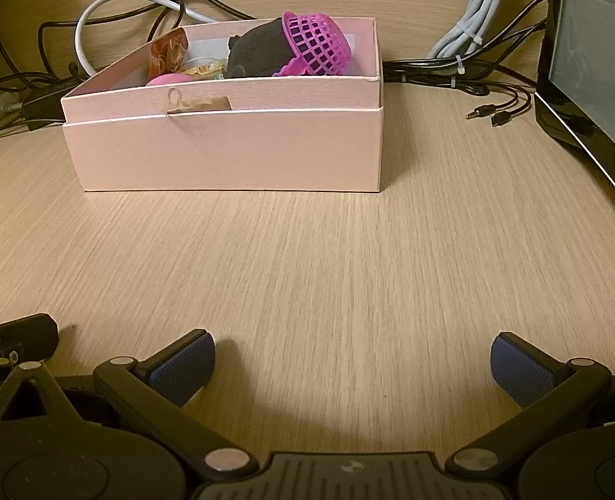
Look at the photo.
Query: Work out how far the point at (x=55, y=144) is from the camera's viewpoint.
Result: 0.346 m.
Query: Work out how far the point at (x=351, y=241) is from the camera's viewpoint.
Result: 0.211 m.
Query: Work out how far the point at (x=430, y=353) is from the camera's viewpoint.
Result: 0.157 m.
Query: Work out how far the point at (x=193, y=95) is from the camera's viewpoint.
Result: 0.204 m.
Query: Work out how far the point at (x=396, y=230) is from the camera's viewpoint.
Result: 0.216 m.
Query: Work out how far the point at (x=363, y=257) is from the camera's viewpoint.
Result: 0.202 m.
